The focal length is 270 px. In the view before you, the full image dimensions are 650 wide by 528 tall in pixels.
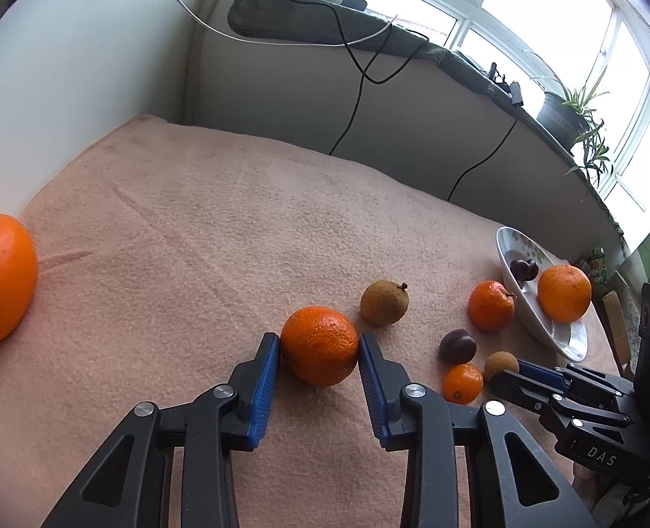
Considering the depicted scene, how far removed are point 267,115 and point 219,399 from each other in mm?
411

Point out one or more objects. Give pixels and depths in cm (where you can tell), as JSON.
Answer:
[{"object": "grey ledge", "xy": [405, 50], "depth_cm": 29.2}, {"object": "tangerine", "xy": [319, 345], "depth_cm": 10.7}, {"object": "potted plant", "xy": [566, 109]}]

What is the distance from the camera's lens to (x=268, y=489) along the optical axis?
0.081 meters

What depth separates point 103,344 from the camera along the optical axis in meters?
0.093

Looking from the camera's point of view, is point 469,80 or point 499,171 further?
point 499,171

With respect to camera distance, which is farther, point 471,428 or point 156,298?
point 156,298

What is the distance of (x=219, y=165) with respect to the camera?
0.699 feet

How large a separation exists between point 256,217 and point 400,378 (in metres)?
0.145

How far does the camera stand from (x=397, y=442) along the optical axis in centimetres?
6.4

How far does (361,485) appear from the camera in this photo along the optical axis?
92 millimetres

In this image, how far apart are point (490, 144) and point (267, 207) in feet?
1.426

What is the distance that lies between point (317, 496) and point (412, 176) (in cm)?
46.9

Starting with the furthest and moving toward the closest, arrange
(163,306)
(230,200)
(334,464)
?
(230,200) → (163,306) → (334,464)

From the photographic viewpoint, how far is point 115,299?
0.363 ft

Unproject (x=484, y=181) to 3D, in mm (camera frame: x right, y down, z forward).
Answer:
(311, -162, 446)

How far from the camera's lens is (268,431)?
0.325 feet

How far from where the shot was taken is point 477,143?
39.3 centimetres

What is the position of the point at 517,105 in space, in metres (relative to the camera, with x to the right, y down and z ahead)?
(0.341, -0.282, 0.325)
